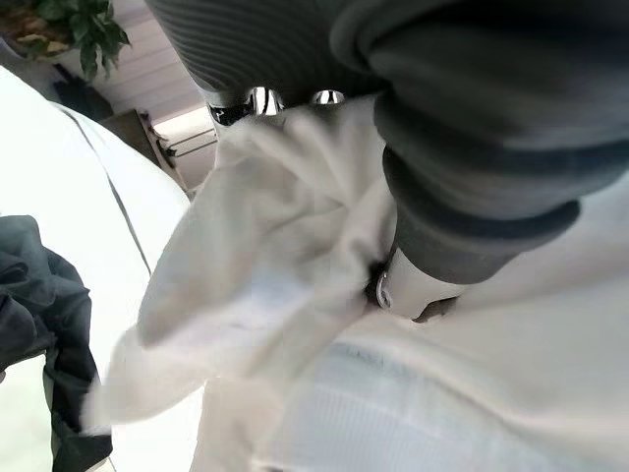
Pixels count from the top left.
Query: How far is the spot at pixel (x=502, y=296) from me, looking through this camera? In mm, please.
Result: Approximately 91 millimeters.
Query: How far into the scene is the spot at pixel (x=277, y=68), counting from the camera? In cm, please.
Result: It's about 6.6 centimeters away.
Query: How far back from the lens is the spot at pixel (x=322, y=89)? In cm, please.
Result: 7.1 centimeters.
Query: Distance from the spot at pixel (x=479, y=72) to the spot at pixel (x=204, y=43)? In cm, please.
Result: Straight line: 5.6 centimeters.
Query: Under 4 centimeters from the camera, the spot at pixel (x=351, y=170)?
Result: no
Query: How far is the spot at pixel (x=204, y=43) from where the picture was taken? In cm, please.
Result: Estimated at 6.4 centimeters.
